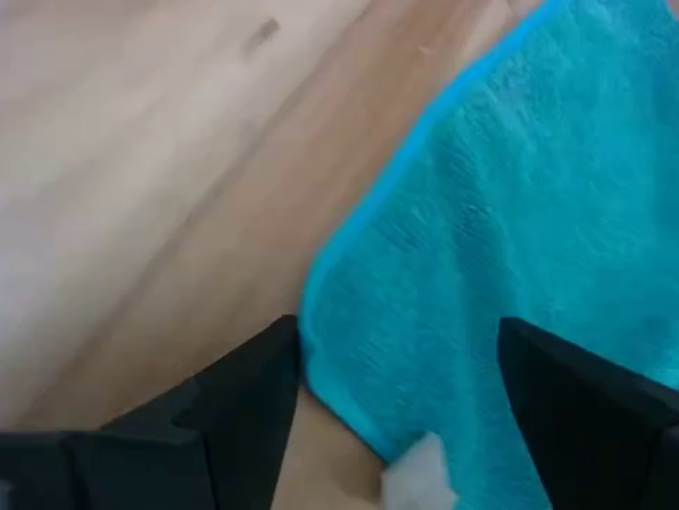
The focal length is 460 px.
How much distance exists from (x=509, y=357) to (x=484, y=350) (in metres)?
0.02

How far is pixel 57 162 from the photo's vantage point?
80 mm

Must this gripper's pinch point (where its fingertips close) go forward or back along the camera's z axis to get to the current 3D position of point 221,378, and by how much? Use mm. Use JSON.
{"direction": "back", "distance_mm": 35}

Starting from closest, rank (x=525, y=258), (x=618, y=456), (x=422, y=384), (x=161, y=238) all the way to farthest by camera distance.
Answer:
1. (x=618, y=456)
2. (x=161, y=238)
3. (x=422, y=384)
4. (x=525, y=258)

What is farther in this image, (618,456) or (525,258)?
(525,258)

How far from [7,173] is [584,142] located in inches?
6.46

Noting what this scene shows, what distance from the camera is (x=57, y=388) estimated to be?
0.249 ft

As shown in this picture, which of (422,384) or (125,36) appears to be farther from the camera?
(422,384)

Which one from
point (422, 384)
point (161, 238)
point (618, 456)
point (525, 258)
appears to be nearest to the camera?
point (618, 456)

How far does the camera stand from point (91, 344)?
0.259ft

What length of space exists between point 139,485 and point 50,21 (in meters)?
0.08

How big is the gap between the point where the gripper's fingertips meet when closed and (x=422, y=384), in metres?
0.01

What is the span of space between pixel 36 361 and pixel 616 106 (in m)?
0.19

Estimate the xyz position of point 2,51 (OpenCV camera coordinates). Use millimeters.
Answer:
(-56, -34, 78)

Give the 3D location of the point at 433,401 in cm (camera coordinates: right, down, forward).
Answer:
(2.3, 3.6, 11.3)

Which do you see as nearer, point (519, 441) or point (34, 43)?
point (34, 43)

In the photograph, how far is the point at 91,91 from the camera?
0.08 metres

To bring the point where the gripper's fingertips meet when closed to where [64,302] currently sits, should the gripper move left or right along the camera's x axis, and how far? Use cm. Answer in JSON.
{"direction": "left", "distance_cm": 6.0}

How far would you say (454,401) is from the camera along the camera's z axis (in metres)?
0.12

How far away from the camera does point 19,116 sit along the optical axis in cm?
7.8

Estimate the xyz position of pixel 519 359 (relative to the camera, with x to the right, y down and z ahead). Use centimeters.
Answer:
(3.7, 2.1, 9.2)

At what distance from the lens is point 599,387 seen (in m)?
0.07

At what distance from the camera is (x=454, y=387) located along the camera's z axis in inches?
4.55

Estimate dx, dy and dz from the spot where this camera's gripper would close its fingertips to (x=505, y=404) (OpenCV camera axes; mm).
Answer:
(31, 20, 13)

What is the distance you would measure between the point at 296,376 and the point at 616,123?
0.496 feet

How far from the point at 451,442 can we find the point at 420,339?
0.03 m

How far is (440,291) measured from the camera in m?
0.12
